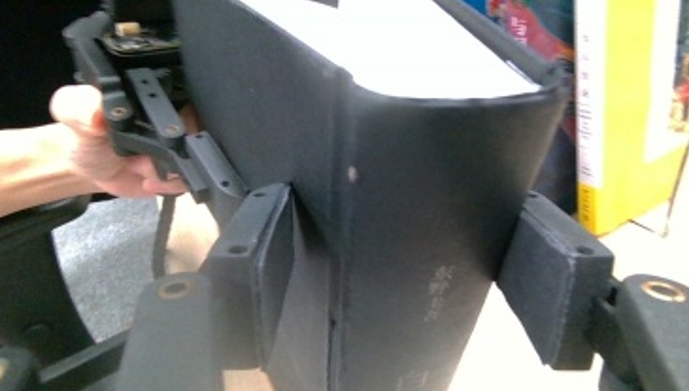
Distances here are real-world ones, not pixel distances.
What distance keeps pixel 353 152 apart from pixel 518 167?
0.038 m

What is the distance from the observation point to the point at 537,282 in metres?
0.080

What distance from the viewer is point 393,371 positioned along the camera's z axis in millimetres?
122

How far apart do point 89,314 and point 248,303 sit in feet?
5.028

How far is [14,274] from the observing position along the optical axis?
38.9 centimetres

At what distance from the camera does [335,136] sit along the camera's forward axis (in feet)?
0.283

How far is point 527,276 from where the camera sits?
8.4 centimetres

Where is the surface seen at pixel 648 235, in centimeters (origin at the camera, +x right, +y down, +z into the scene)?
(20.2, 2.6, 26.6)

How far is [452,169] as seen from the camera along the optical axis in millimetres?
86

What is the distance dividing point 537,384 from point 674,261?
0.400ft

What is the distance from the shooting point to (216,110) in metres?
0.165

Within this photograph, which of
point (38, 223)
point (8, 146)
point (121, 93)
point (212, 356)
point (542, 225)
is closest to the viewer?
point (212, 356)

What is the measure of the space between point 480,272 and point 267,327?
0.153 ft

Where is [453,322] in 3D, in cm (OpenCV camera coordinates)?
(3.2, 3.7, 11.8)

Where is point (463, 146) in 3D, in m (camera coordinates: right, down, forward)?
(0.024, -0.010, 0.083)

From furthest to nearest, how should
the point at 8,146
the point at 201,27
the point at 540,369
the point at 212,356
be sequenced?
the point at 8,146, the point at 540,369, the point at 201,27, the point at 212,356

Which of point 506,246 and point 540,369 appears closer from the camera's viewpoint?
point 506,246

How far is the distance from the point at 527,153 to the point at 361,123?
1.55 inches

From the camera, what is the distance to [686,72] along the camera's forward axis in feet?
0.788

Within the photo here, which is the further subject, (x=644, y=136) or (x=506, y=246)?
(x=644, y=136)

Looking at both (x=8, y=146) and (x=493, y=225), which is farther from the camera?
(x=8, y=146)

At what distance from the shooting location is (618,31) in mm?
208

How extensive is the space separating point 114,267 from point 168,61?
1510 millimetres
